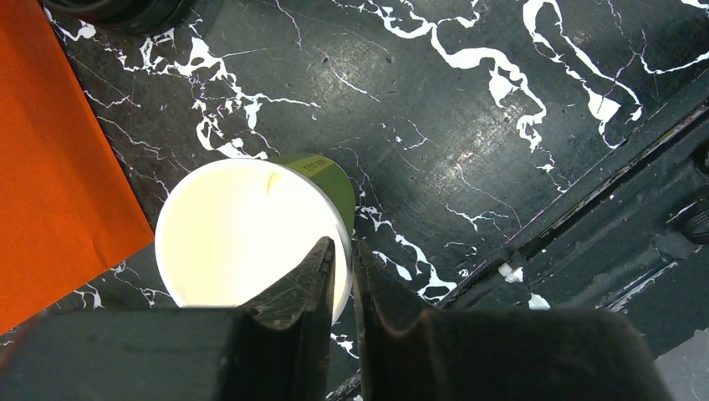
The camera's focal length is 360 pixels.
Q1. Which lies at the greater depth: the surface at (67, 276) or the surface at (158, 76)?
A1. The surface at (158, 76).

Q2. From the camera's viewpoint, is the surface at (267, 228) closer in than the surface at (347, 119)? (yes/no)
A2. Yes.

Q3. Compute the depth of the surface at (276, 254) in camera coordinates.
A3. 20.0 centimetres.

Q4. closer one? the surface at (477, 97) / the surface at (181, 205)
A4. The surface at (181, 205).

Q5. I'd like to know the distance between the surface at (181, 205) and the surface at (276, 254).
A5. 6.1 centimetres.

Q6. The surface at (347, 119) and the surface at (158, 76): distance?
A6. 13.5 centimetres.

